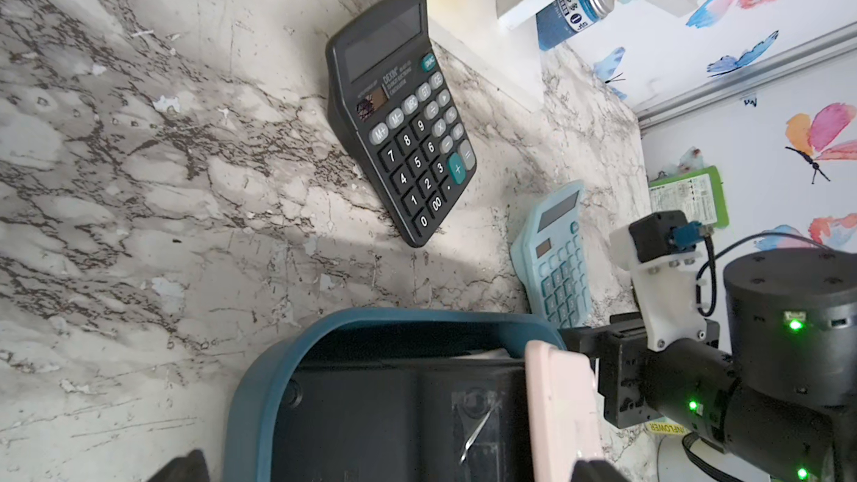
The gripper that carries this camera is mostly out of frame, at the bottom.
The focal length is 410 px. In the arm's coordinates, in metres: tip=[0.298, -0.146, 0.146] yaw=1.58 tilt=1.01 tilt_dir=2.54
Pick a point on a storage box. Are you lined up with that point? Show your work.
Storage box: pixel (239, 444)
Spot straight below the gripper: (253, 445)
Gap right in the picture ≈ 0.007 m (measured in the arm's xy plane; from this camera angle, the point appears left of the landing spot)
Gap up in the picture ≈ -0.002 m
Picture right, in the arm's axes = (cos(yaw), sin(yaw)) = (cos(1.58), sin(1.58)) = (-0.009, 1.000)
Picture up, in the arm's axes = (-sin(yaw), cos(yaw)) = (-1.000, -0.009)
Move = gap right · picture right + gap up · picture up = 0.007 · (-0.009, 1.000) + (-0.002) · (-1.000, -0.009) = (0.002, 0.007) m
New position = tip + move = (0.298, -0.146) + (0.002, 0.007) = (0.300, -0.139) m
Length of the move = √(0.002² + 0.007²) = 0.007 m
Lined up (within 0.02 m)? 0.007 < 0.02, so yes
